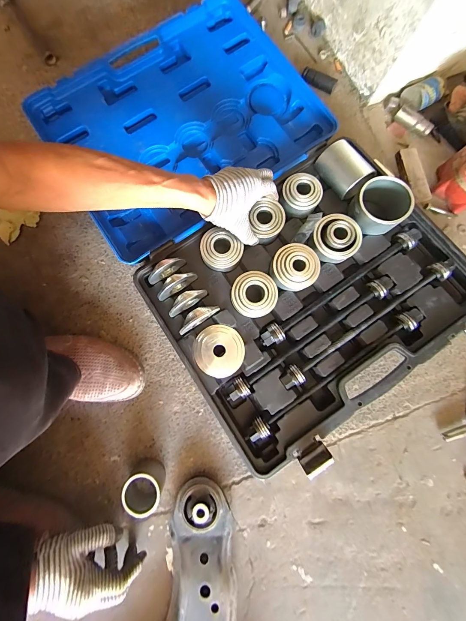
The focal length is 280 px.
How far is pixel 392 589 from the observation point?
0.526 meters

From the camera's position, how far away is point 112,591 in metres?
0.432

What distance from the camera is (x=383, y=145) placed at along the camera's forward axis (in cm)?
58.3

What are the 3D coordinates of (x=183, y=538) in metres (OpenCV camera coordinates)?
(-0.080, 0.340, 0.485)

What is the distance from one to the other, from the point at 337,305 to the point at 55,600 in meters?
0.569

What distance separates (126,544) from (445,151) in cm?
95.3

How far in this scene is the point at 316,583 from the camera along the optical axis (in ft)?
1.713

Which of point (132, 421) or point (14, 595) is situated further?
point (132, 421)

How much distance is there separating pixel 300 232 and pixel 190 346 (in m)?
0.279

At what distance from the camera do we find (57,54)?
0.554 metres

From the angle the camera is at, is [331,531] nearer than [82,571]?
No

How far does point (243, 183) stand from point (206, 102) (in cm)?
28.6

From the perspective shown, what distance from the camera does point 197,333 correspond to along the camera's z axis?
1.637 feet

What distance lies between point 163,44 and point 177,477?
2.733 ft

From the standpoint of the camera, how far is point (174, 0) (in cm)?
59.6

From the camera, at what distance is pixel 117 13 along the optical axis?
1.869ft

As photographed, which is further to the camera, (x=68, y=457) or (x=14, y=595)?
(x=68, y=457)

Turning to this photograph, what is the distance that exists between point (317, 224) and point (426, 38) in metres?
0.380

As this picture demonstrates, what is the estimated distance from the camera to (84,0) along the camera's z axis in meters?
0.570

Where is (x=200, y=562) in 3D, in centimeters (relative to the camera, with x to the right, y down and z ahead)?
(-5.3, 36.7, 48.0)

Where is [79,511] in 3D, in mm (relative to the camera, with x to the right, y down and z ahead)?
(-258, 322, 502)

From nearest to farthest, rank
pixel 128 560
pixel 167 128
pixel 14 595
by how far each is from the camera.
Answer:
pixel 14 595
pixel 128 560
pixel 167 128

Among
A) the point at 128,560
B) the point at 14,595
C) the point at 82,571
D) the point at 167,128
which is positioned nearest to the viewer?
the point at 14,595
